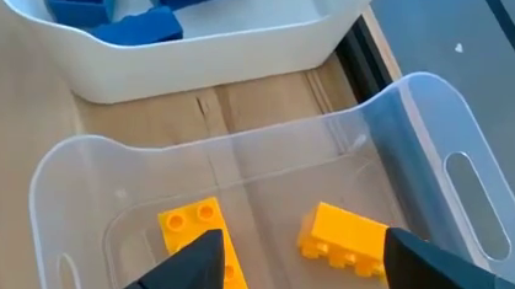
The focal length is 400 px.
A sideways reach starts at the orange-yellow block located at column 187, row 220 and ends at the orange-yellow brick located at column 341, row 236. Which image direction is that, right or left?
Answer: right
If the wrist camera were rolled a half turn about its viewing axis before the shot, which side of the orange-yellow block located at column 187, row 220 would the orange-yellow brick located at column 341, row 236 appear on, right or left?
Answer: left
